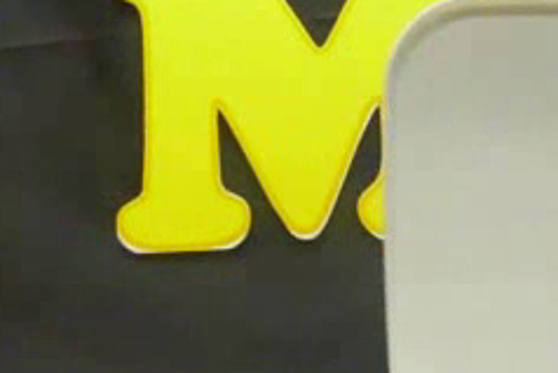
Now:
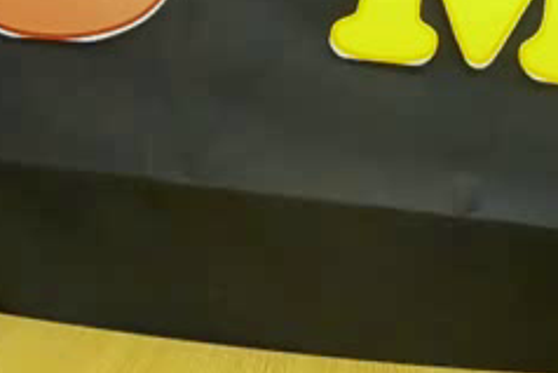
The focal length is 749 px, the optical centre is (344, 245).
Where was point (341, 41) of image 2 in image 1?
[131, 232]
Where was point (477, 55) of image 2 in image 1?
[303, 222]
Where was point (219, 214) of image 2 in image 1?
out of view
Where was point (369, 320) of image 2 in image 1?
out of view
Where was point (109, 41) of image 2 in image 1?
out of view
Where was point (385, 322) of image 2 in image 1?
out of view
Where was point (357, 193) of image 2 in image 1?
out of view
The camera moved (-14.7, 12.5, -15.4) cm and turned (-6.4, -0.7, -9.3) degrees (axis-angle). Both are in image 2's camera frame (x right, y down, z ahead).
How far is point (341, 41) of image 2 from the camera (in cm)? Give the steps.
Same point in image 1: (131, 232)
Lens distortion: too large to triangulate
Depth by eye ≈ 71.1 cm
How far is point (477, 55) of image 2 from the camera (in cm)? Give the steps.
Same point in image 1: (303, 222)
Lens distortion: too large to triangulate
Depth by eye ≈ 72.0 cm
